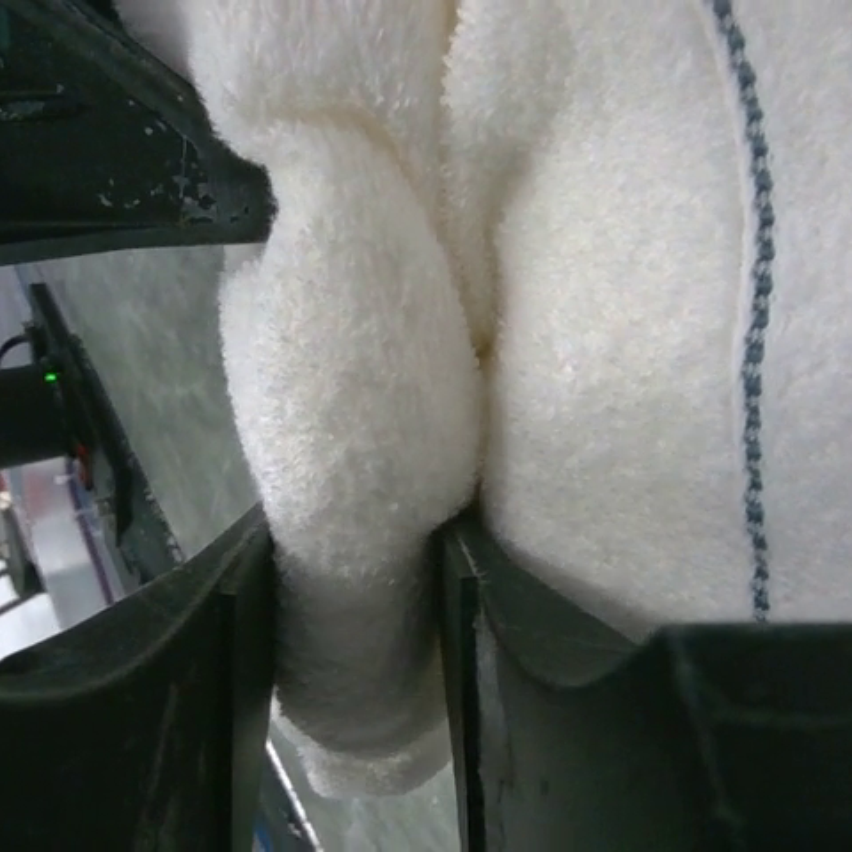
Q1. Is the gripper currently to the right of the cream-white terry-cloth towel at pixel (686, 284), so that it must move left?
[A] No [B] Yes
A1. [A]

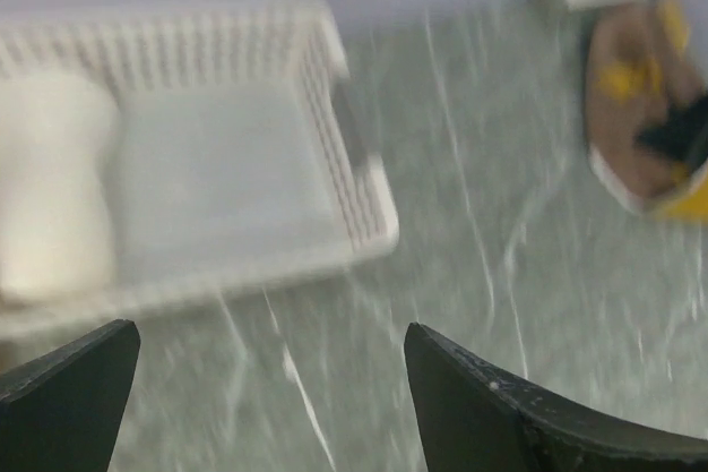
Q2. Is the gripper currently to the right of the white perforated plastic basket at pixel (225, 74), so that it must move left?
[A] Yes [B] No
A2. [A]

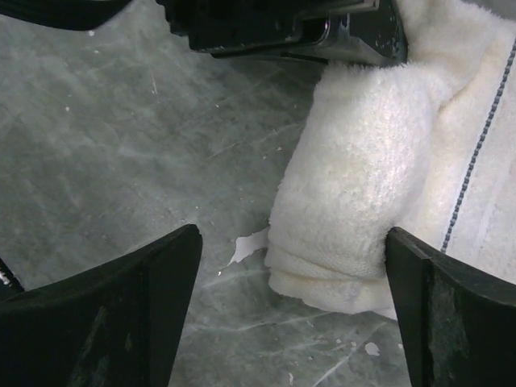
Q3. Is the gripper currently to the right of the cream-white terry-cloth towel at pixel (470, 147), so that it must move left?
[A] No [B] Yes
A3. [A]

